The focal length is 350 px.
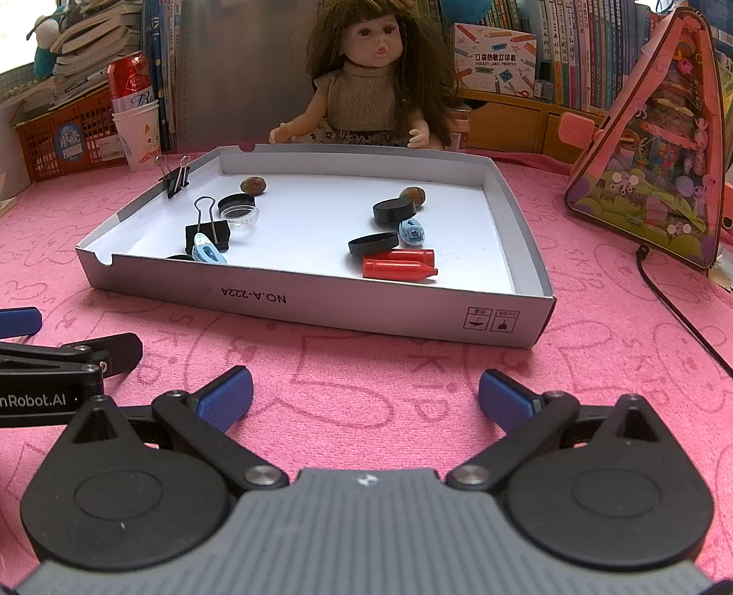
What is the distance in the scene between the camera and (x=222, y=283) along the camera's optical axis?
0.583 ft

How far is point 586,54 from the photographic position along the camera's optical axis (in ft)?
1.16

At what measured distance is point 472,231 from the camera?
0.27 metres

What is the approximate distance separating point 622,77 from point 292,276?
58.2 cm

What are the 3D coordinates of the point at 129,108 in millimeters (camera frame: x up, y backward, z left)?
(264, -367, 336)

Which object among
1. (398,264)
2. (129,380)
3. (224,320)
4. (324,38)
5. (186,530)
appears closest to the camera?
(186,530)

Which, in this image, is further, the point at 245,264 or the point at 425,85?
the point at 425,85

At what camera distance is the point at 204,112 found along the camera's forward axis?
445mm

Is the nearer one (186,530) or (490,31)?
(186,530)

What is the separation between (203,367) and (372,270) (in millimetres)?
114

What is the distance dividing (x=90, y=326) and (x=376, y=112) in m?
0.35

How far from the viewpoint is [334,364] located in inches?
6.68

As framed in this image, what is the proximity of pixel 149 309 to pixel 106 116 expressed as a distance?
0.50m

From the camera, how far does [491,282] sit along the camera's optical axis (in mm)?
220

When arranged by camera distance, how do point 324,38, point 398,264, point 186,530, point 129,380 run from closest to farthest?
point 186,530
point 129,380
point 398,264
point 324,38

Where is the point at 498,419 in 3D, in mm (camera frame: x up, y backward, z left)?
(-47, -124, -50)

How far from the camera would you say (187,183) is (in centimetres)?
31.1

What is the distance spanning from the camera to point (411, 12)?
0.30m

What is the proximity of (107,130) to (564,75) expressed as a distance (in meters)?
0.73

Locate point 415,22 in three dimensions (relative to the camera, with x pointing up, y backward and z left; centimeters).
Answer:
(30.9, -31.0, -5.5)

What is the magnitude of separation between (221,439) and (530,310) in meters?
0.15

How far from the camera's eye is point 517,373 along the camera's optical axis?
6.50 inches

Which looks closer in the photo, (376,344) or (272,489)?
(272,489)
